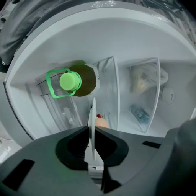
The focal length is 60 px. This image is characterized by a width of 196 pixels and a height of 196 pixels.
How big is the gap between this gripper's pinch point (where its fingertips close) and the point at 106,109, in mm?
440

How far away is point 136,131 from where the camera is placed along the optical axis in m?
0.309

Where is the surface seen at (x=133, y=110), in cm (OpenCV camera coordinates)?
(32.4, 11.4, 48.2)

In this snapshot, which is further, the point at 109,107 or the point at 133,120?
the point at 109,107

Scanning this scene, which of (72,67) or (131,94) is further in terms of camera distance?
(131,94)

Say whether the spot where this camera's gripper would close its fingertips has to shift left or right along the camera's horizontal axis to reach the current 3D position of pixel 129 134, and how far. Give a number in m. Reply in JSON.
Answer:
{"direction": "right", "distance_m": 0.048}

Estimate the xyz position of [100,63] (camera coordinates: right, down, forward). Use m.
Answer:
(0.013, -0.140, 0.216)

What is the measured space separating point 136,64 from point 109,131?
42.6cm

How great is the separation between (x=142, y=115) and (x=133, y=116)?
0.247ft

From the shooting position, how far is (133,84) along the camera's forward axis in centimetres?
42.4

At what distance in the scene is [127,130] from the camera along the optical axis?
0.340 m

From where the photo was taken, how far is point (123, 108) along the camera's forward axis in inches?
21.32

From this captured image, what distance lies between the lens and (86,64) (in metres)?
0.129

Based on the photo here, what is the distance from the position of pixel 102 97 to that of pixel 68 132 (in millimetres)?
440

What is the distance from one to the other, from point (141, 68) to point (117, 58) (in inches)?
9.44

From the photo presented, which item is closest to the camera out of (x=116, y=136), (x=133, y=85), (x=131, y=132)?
(x=116, y=136)

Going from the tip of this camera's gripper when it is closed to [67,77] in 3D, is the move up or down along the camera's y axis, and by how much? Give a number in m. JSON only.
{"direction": "up", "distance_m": 0.087}

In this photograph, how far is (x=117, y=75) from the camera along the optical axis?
0.587 ft

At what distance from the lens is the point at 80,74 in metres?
0.126

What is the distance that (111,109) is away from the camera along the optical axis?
1.759 feet

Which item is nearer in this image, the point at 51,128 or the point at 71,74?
the point at 71,74

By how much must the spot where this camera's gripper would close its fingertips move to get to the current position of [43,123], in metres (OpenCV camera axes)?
(-0.244, 0.067, 0.079)

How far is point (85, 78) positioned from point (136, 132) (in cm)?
42.1

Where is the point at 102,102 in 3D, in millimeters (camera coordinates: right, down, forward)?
(43, 43, 515)

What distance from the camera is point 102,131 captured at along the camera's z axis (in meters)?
0.081

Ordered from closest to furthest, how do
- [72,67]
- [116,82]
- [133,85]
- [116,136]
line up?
[116,136] < [72,67] < [116,82] < [133,85]

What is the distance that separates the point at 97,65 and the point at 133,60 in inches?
7.19
